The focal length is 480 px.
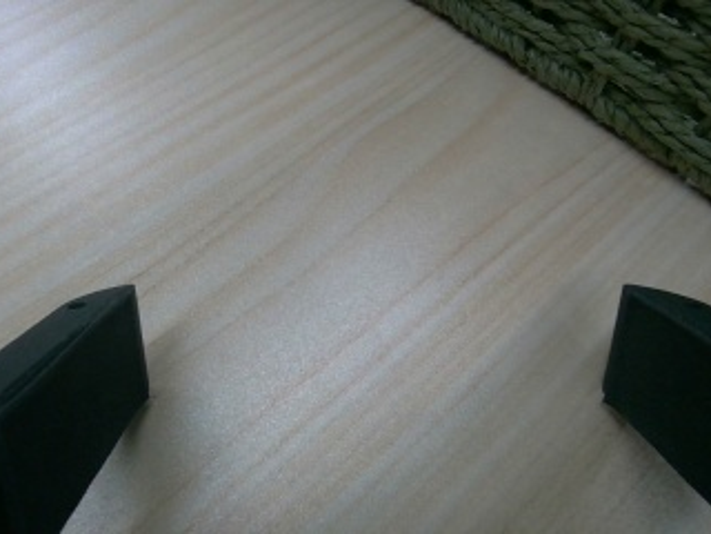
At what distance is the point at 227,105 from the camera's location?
127mm

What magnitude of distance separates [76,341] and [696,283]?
4.90 inches

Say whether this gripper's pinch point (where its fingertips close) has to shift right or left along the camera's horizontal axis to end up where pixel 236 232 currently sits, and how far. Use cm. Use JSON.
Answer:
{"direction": "left", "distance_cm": 3.2}

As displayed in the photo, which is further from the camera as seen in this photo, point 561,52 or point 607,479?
point 561,52

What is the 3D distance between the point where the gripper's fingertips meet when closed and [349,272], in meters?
0.011

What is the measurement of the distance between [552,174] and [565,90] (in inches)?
1.08

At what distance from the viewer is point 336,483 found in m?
0.088

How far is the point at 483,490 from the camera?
8.9 centimetres

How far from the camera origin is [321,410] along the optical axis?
0.094 metres

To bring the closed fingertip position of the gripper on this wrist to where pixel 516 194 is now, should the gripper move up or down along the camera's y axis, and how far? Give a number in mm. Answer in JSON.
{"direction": "up", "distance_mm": 25}

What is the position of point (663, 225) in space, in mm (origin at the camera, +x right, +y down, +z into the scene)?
(73, -10, 117)

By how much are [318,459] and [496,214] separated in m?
0.068

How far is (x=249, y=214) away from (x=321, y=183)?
0.062 ft

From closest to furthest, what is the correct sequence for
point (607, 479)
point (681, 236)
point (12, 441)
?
point (12, 441)
point (607, 479)
point (681, 236)

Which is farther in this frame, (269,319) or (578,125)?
(578,125)

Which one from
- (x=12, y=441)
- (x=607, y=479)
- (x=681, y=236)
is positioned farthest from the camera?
(x=681, y=236)

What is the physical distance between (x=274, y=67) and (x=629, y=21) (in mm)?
89

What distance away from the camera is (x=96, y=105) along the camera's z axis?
0.125 m

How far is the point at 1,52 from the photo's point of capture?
13.2 centimetres

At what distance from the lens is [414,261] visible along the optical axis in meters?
0.110

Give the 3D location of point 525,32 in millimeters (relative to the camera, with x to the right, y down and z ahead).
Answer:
(46, -64, 132)

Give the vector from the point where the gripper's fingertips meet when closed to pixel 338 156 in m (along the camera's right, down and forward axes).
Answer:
(-0.009, -0.035, 0.008)

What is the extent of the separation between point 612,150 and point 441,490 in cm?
9.5

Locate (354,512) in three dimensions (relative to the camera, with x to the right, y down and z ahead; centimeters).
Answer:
(0.0, 4.4, 8.7)

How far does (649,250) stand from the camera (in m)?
0.114

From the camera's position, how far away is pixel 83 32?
0.451 ft

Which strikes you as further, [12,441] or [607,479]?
[607,479]
